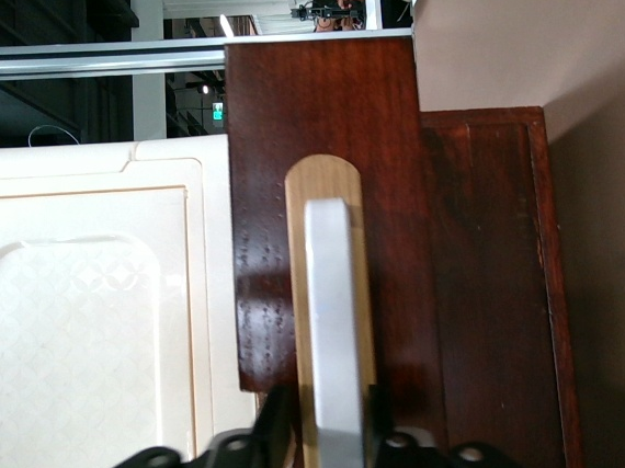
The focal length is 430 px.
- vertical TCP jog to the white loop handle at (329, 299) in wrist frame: up 1.6 inches
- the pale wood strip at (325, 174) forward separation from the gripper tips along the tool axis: 0.5 inches
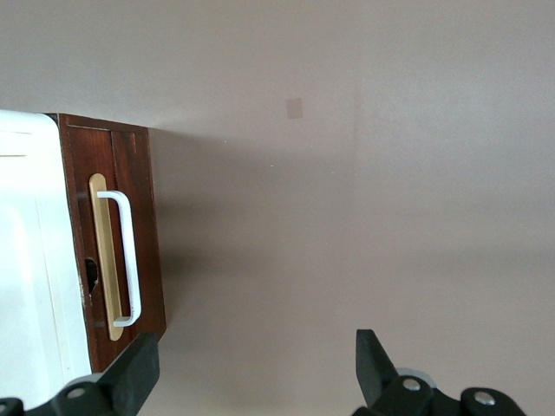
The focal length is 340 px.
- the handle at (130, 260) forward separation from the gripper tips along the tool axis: 9.7 inches
